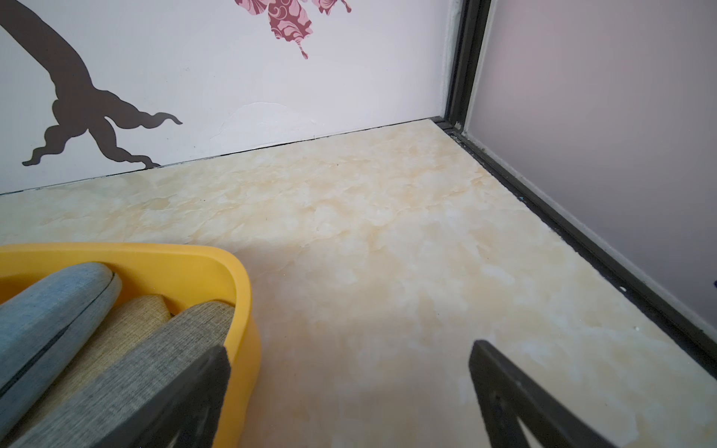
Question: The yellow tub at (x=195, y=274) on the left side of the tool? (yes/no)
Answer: Yes.

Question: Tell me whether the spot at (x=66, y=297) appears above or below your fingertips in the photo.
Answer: Above.

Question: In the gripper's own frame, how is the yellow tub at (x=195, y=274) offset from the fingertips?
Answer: 11.8 centimeters to the left, 3.2 centimeters down and 8.7 centimeters forward.

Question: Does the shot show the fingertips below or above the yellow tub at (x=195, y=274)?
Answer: Below.

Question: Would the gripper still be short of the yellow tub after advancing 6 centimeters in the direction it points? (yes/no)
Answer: Yes.

